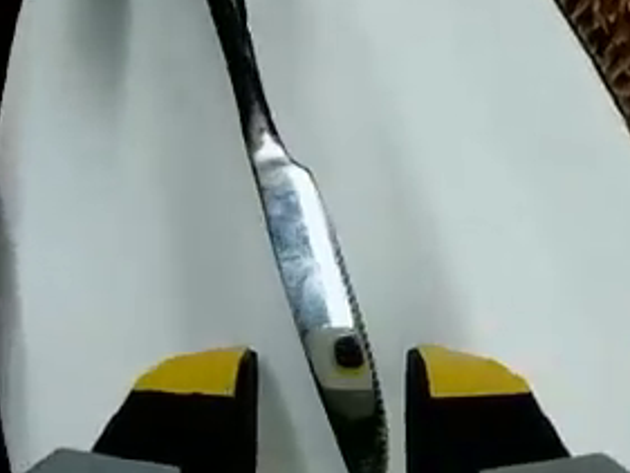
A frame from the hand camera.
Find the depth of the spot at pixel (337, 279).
14.3 cm
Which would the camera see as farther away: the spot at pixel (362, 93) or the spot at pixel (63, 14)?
the spot at pixel (63, 14)
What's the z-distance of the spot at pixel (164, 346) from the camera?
14.4 cm
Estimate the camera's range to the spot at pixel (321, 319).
13.9 cm
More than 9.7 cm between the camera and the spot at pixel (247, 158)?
yes
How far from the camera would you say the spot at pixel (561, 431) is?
12.6 cm
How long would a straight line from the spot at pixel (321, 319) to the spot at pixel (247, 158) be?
5.9 cm
